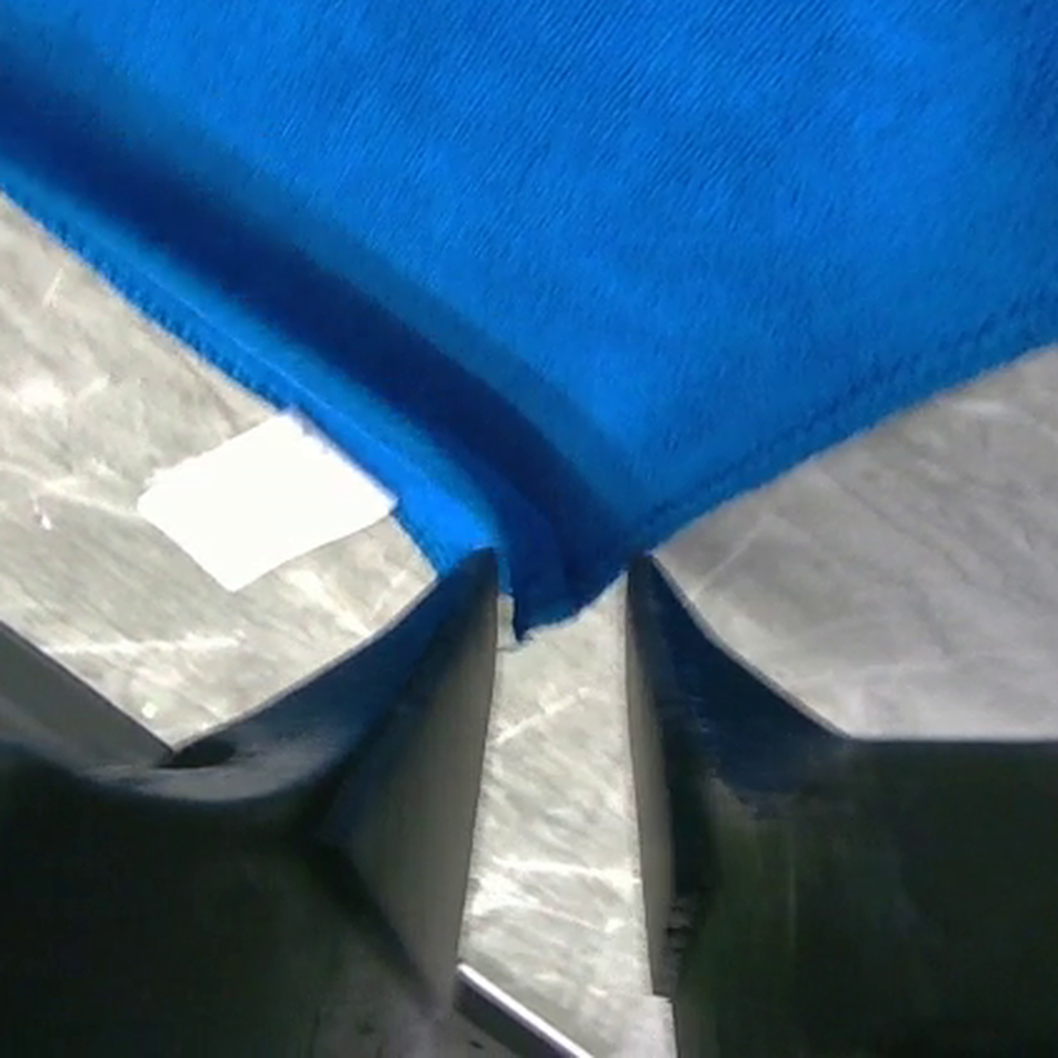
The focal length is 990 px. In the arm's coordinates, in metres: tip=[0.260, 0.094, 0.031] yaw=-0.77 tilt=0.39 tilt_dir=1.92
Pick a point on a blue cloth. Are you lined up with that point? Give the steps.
Blue cloth: pixel (599, 181)
Going straight down, the gripper lands at: (588, 519)
Gap right in the image ≈ 0.001 m
Gap up in the image ≈ 0.058 m
Image right, in the arm's axes = (cos(yaw), sin(yaw)) = (cos(-0.77), sin(-0.77)) = (0.718, -0.696)
Image up, in the arm's axes = (-sin(yaw), cos(yaw)) = (0.696, 0.718)
Move = gap right × image right + gap up × image up = 0.001 × (0.718, -0.696) + 0.058 × (0.696, 0.718) = (0.041, 0.041) m
Goal = tip + move = (0.260, 0.094) + (0.041, 0.041) = (0.301, 0.135) m
Distance to move = √(0.041² + 0.041²) = 0.058 m
Lined up (within 0.02 m)? 0.058 ≥ 0.02, so no
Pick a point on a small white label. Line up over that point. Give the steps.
Small white label: pixel (276, 493)
Going straight down, the gripper lands at: (588, 519)
Gap right in the image ≈ -0.068 m
Gap up in the image ≈ -0.022 m, ignoring height (the point only appears above the landing spot because of the viewpoint)
Image right, in the arm's axes = (cos(yaw), sin(yaw)) = (cos(-0.77), sin(-0.77)) = (0.718, -0.696)
Image up, in the arm's axes = (-sin(yaw), cos(yaw)) = (0.696, 0.718)
Move = gap right × image right + gap up × image up = -0.068 × (0.718, -0.696) + (-0.022) × (0.696, 0.718) = (-0.064, 0.032) m
Goal = tip + move = (0.260, 0.094) + (-0.064, 0.032) = (0.196, 0.126) m
Distance to move = √((-0.064)² + 0.032²) = 0.072 m
Lined up already (within 0.02 m)? 0.072 ≥ 0.02, so no
